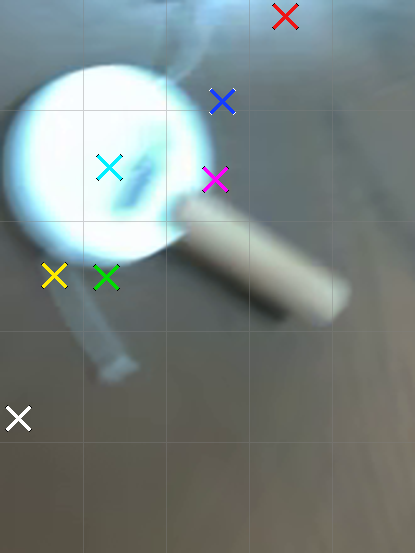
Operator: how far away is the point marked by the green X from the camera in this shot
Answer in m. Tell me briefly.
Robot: 0.221m or so.
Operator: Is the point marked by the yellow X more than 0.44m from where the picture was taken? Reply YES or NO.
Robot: NO
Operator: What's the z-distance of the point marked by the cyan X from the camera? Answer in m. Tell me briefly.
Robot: Somewhere near 0.210m.
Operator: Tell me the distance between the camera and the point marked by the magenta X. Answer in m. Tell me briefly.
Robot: About 0.233m from the camera.
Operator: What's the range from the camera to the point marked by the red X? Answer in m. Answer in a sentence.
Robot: It's about 0.238m away.
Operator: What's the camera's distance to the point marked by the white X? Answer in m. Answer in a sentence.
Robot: Its depth is about 0.214m.
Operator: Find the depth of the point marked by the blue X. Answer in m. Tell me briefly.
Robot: Estimated at 0.231m.
